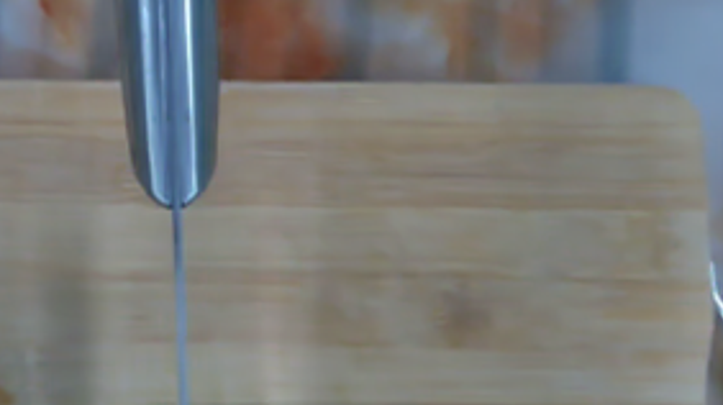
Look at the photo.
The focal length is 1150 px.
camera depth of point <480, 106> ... 35.5 cm
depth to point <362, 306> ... 34.1 cm
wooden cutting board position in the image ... <444, 270>
